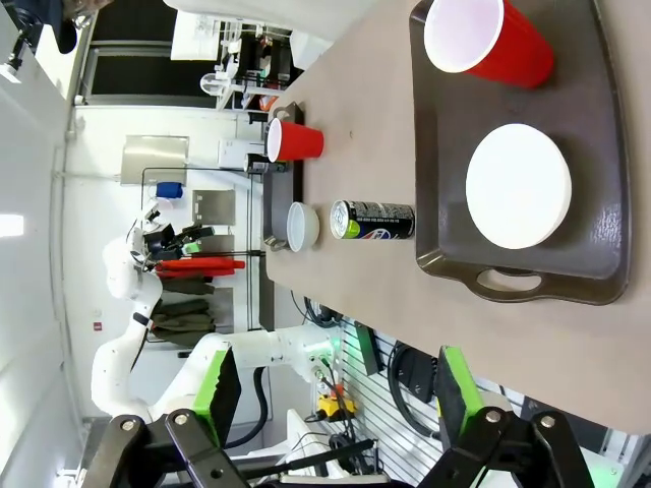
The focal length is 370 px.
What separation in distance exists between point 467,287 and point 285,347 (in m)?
0.78

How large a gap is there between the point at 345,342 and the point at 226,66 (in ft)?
9.86

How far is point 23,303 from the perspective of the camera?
2.42 metres

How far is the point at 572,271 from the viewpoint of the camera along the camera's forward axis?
0.970 ft

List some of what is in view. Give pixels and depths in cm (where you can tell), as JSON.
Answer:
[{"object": "bowl", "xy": [519, 185], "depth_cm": 27.9}, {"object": "red cup", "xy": [488, 42]}, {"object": "Pepsi can", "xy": [375, 220], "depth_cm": 49.4}]

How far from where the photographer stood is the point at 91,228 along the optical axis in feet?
10.95

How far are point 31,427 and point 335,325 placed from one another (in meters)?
3.01

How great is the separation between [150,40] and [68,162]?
1.66 meters

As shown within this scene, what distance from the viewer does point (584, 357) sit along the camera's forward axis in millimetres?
279

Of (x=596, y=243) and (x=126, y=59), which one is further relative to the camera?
(x=126, y=59)

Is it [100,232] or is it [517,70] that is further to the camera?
[100,232]

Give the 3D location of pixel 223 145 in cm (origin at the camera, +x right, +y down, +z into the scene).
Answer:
(-99.0, -112.5, 361.4)

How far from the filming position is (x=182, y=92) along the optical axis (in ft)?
11.88

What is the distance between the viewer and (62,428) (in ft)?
9.14

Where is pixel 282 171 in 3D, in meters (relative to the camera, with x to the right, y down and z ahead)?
(-0.104, -0.233, 1.005)

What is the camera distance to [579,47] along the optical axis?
0.25 metres

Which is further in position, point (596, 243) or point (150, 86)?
point (150, 86)

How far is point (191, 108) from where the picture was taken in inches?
141.43
